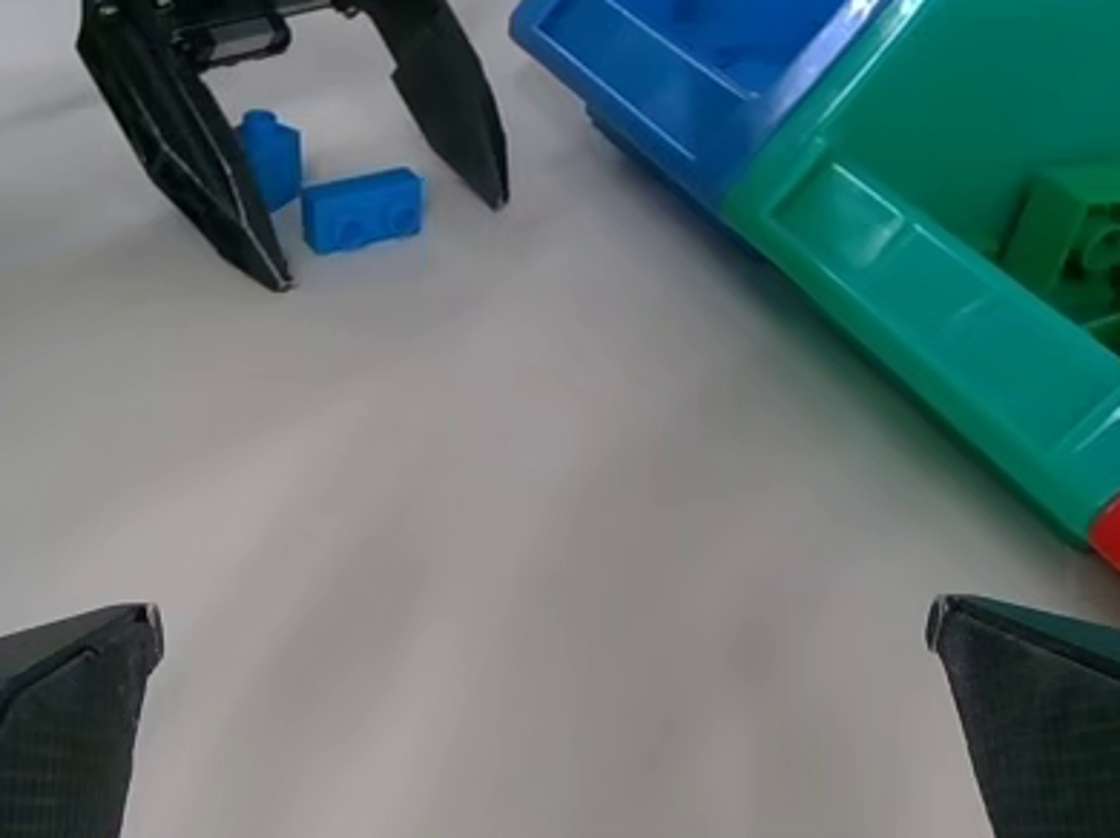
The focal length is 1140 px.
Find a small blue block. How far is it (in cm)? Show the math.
Location: (363, 210)
Opposite edges: (306, 223), (424, 199)
Span in pixels = √((424 − 306)² + (223 − 199)²) = 120 px
Actual span ≈ 3.2 cm
Depth = focal length × actual span ÷ span in pixels = 1140 × 3.2 ÷ 120 = 30.4 cm
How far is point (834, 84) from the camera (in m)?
0.254
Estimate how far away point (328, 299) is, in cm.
27.7
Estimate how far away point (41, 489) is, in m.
0.224
